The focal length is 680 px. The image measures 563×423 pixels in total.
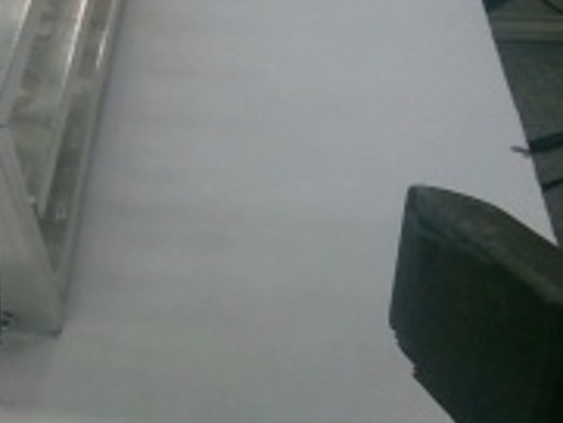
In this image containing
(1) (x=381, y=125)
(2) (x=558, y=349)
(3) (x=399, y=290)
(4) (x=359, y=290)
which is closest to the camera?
(2) (x=558, y=349)

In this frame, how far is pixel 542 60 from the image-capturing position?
56.49 inches

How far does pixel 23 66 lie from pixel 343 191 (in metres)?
0.107

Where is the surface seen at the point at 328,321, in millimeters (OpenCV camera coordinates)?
(11, 28, 174)

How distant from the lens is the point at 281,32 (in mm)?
249

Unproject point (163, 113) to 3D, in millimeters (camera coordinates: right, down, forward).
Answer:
(-38, -32, 217)

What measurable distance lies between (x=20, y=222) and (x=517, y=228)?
3.46 inches

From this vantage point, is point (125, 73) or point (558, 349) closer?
point (558, 349)

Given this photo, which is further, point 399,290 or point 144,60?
point 144,60

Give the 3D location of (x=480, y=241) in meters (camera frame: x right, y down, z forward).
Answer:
(0.024, 0.004, 0.089)

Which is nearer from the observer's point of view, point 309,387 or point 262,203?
point 309,387

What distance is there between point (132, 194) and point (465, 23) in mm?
139

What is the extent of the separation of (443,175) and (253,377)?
88 millimetres

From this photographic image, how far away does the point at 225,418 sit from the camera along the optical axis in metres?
0.154

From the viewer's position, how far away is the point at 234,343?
0.166 metres

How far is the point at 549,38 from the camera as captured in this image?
1.477m

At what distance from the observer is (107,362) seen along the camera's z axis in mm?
159

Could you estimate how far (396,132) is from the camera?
0.221m

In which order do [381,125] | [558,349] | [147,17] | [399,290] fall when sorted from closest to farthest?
[558,349] → [399,290] → [381,125] → [147,17]

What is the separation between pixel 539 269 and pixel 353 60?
16.9 centimetres

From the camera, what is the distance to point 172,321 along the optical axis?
16.8 centimetres

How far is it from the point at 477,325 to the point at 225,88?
0.511ft

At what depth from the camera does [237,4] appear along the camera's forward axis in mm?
259
